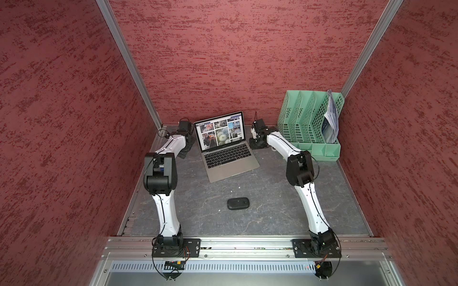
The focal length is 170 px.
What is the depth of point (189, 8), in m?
0.729
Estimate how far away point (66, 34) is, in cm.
57.3
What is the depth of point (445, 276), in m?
0.553
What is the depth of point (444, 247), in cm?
55.5
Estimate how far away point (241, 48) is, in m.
0.860
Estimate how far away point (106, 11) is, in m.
0.723
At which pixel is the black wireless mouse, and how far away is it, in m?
(236, 203), 0.868 m
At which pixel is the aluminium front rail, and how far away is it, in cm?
(231, 249), 77.4 cm
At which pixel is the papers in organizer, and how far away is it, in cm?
(330, 126), 96.2 cm
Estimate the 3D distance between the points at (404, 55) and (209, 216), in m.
1.080
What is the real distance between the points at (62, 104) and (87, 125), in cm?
11.3
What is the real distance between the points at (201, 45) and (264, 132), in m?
0.526
